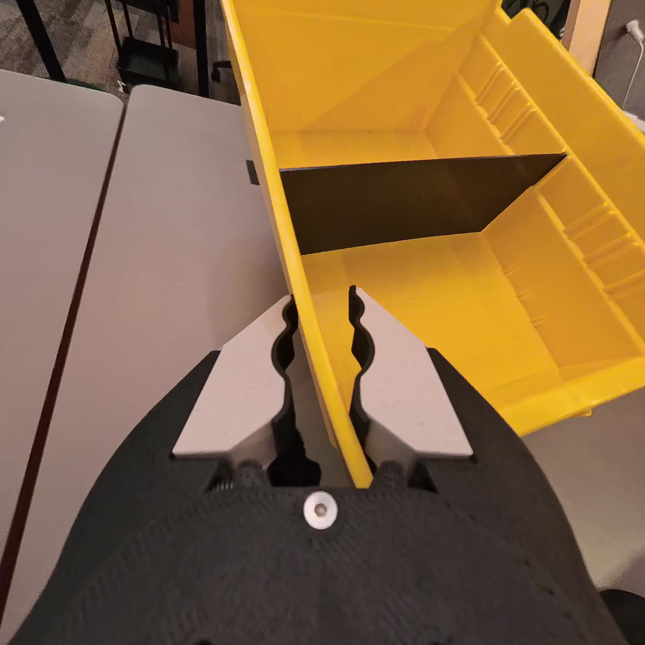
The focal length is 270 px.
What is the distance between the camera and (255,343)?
96 mm

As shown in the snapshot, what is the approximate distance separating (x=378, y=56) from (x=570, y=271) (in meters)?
0.218

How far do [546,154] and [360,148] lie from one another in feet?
0.476

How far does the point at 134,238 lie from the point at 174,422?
0.255m

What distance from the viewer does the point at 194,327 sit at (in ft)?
0.756

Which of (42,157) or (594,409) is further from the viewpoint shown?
(594,409)

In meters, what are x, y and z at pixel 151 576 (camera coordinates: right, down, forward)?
(-0.026, 0.039, 0.042)

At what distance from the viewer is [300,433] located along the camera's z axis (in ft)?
0.707

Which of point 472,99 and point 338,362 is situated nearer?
point 338,362

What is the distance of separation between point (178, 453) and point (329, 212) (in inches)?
5.96

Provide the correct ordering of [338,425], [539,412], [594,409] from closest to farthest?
[338,425] < [539,412] < [594,409]

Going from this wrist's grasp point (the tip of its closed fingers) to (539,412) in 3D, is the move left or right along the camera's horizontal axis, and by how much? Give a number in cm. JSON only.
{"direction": "right", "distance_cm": 11.3}

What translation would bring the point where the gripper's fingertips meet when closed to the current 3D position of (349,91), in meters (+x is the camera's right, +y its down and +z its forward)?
(0.023, -0.180, 0.078)

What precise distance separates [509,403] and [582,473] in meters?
0.234

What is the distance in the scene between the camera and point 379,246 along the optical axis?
8.59 inches

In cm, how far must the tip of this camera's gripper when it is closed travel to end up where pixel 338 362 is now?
5.1

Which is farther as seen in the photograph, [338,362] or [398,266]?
[398,266]

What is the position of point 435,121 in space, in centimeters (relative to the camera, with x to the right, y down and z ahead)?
(11.1, -19.8, 26.6)

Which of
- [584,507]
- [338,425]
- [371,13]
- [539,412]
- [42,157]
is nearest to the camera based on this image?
[338,425]

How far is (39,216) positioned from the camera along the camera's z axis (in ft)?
0.830

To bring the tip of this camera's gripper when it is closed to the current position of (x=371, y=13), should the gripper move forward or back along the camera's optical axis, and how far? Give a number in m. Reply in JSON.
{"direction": "forward", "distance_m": 0.040}

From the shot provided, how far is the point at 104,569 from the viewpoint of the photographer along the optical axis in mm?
43

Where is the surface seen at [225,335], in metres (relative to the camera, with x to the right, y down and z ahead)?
(-0.084, 0.011, 0.234)

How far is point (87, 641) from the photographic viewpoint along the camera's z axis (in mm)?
36

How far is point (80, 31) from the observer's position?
1.579 m

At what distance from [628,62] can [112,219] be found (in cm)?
57.8

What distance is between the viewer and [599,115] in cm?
16.7
